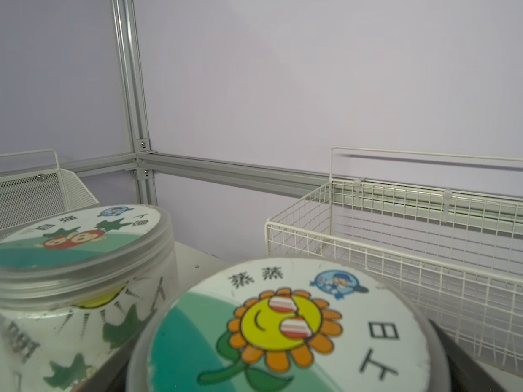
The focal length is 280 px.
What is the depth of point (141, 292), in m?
0.140
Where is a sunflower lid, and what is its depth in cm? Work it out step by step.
Position in the image: (288, 345)
Endpoints: (150, 346), (427, 346)
Apparent size = 427 - 150 = 277 px
Actual size ~ 6.5 cm
Depth = focal length * actual size / apparent size = 280 * 6.5 / 277 = 6.6 cm
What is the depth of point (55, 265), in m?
0.122
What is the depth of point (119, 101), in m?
0.633
